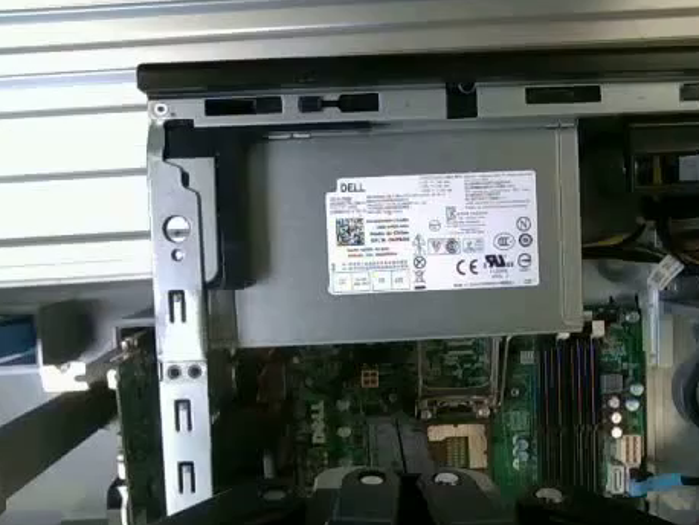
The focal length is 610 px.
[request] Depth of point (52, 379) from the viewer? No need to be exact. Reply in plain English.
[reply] The image puts point (52, 379) at a depth of 0.34 metres.
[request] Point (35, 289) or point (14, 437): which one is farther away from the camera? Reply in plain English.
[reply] Of point (35, 289) and point (14, 437), the more remote from the camera is point (35, 289).
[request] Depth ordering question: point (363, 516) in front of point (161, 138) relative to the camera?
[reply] Yes.
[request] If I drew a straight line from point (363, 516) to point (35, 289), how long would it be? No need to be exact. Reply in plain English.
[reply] Taking depth into account, point (363, 516) and point (35, 289) are 0.34 metres apart.
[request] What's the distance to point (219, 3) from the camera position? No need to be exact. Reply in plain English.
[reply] The distance between the camera and point (219, 3) comes out to 0.37 metres.
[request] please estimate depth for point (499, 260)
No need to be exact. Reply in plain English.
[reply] Along the camera's viewing axis, point (499, 260) is 0.22 metres out.
